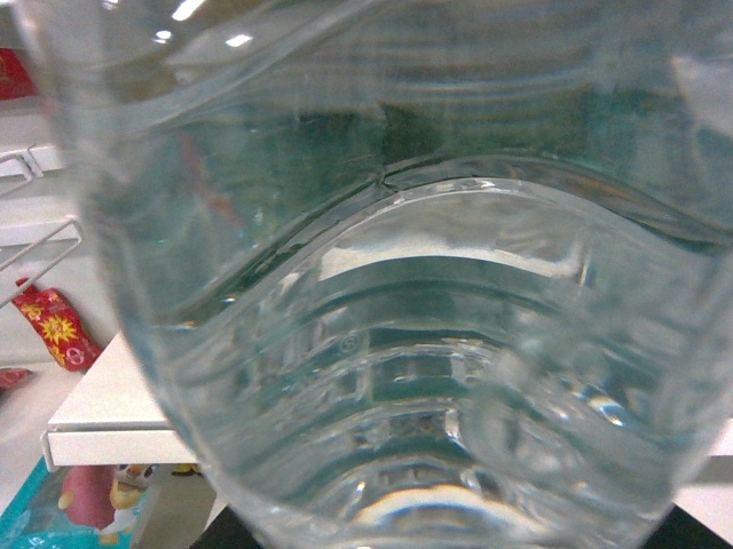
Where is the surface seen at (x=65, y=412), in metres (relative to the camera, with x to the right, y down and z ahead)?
(-0.249, 0.101, 0.365)

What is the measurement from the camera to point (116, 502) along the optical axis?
1.695 feet

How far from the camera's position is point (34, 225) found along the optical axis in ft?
1.99

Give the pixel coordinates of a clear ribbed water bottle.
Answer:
[388, 285]

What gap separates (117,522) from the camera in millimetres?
502

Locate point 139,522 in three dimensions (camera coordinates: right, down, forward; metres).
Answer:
(-0.265, 0.264, 0.509)

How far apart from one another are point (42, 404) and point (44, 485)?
20.3 centimetres

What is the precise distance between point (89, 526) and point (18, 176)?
0.43 meters

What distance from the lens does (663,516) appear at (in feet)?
0.23

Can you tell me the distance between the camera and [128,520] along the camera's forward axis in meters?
0.50

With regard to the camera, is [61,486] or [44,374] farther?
[44,374]

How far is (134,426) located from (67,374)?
0.53m

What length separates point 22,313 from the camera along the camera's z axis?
72.1 centimetres

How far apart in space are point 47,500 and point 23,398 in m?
0.28

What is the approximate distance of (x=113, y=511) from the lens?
509 mm

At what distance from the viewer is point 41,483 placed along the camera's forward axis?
1.851 feet
